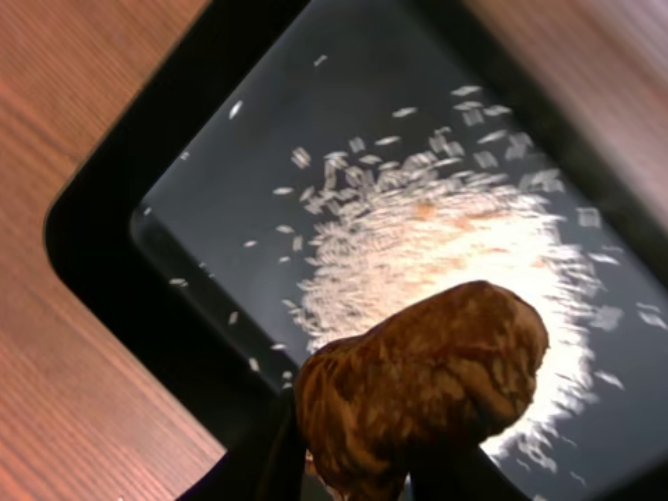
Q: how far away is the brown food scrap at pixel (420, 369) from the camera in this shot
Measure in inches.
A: 2.8
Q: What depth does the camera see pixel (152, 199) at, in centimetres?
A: 22.0
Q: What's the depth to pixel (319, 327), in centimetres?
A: 21.4
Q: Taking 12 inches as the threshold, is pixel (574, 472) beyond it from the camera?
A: no
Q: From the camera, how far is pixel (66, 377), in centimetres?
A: 26.2
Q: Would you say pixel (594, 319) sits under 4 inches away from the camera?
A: no
